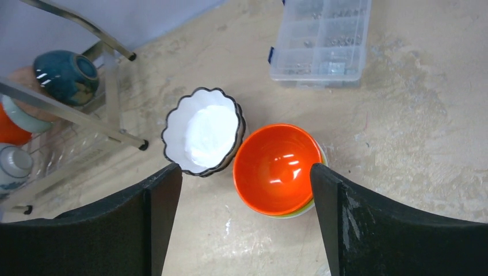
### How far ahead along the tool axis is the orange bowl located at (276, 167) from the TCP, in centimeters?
approx. 10.0 cm

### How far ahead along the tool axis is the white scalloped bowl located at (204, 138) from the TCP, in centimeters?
approx. 18.6 cm

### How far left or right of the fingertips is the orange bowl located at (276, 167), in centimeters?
right 3.9 cm

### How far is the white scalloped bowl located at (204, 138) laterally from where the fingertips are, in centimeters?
left 7.3 cm

